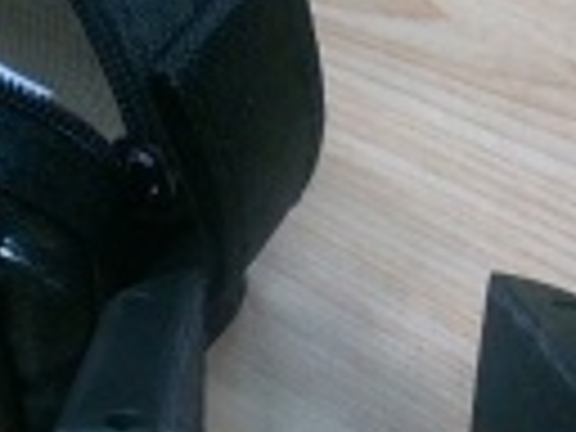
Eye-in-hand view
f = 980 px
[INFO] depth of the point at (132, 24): 4 inches
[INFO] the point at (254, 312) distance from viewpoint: 6 inches
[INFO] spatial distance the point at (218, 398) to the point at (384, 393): 1 inch
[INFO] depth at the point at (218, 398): 6 inches
